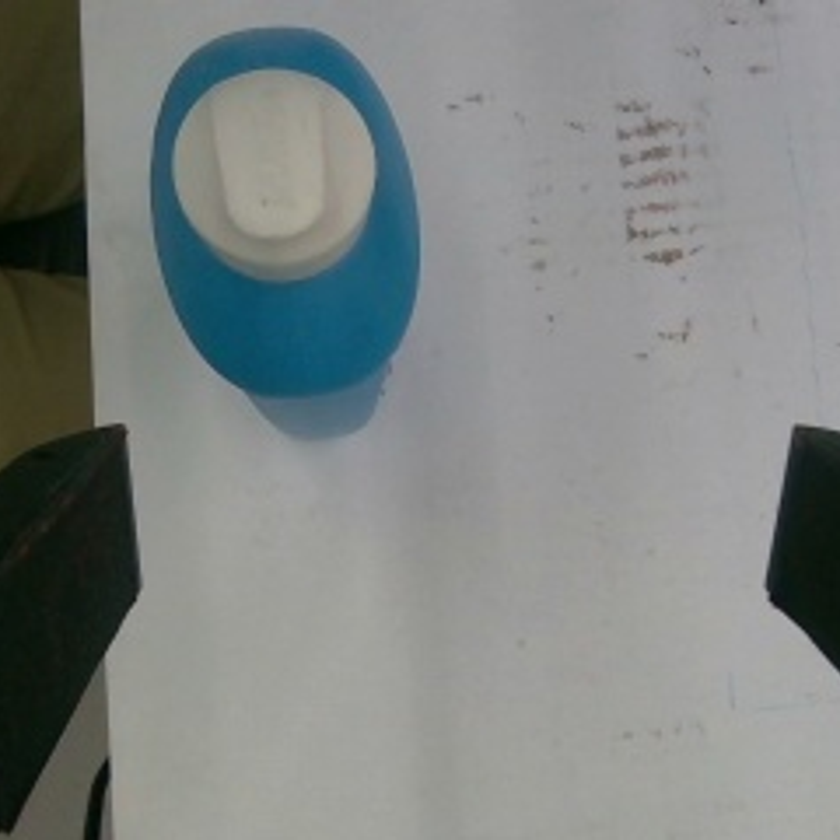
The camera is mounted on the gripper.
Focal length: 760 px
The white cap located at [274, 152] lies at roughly 11.4 cm from the camera.
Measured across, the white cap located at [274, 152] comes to 3.2 cm.
